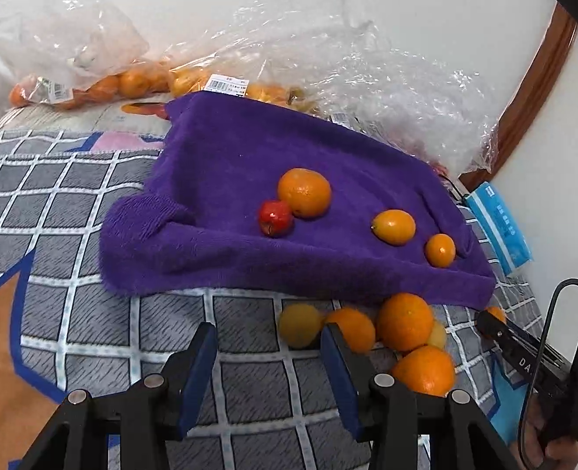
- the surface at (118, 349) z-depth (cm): 10
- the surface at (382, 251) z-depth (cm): 22
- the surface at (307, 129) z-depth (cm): 30
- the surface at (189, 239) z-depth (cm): 12
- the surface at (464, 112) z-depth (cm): 28
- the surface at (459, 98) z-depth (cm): 25
